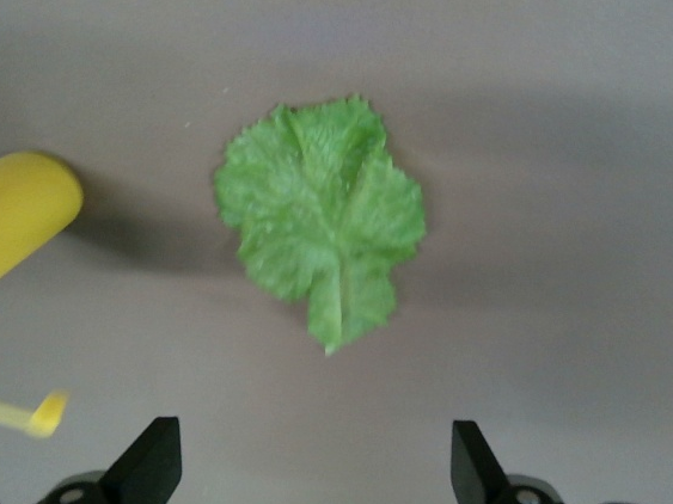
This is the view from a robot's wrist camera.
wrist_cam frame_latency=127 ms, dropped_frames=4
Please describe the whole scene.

A crinkled green leaf lies on a plain grey-beige surface. A rounded yellow object and a smaller yellow item are partly visible at the left edge. Two black gripper fingers show at the bottom, open and empty.

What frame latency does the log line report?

The log line reports a frame latency of 127 ms.

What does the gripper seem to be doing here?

It seems to be getting ready to pick up the leafy green item in front of it, though it isn't holding anything yet.

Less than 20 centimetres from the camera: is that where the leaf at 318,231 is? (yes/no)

No.

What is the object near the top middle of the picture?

A green, lettuce-like leaf

